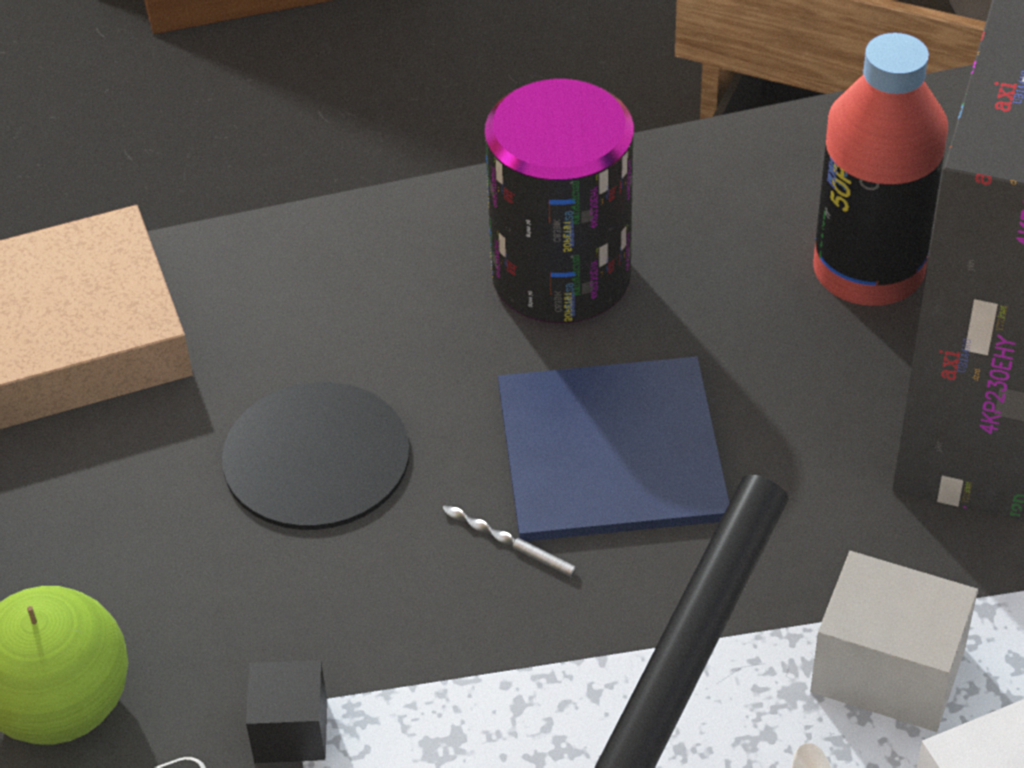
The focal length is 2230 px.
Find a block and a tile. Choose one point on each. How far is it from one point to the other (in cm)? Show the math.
Block: pixel (892, 640), depth ≈ 97.1 cm
Tile: pixel (611, 449), depth ≈ 110.0 cm
Offset across the image ≈ 14.1 cm
Depth offset = 110.0 − 97.1 = 12.9 cm
Straight-line distance = √(offset across the image² + depth offset²) = √(14.1² + 12.9²) = 19.1 cm
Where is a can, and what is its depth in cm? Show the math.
Position in the image: (560, 199)
Edge pixels: (559, 79), (559, 322)
Size in the image = 322 − 79 = 243 px
Actual size ≈ 12.6 cm
Distance = focal length × actual size / size in the image = 2230 × 12.6 / 243 = 115.6 cm
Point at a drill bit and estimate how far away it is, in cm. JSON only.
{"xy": [514, 543], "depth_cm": 106.5}
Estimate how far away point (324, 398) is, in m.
1.131
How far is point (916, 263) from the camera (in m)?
1.157
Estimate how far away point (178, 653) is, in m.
1.033
